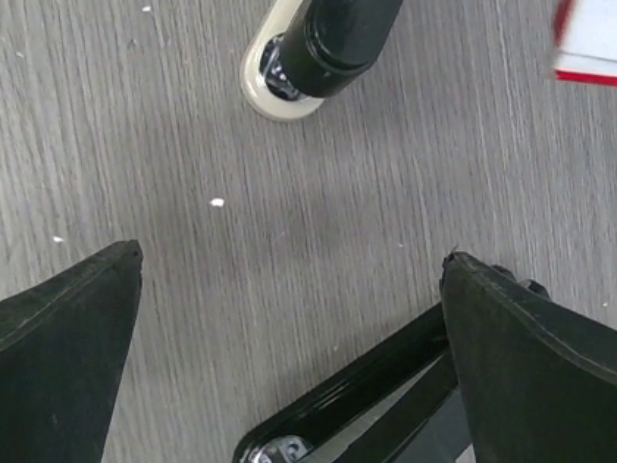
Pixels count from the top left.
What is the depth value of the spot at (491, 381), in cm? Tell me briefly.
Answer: About 11.5 cm.
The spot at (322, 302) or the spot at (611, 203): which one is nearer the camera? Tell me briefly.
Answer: The spot at (322, 302).
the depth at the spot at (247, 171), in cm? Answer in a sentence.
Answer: Its depth is about 23.5 cm.
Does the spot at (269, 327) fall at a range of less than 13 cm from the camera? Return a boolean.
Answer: false
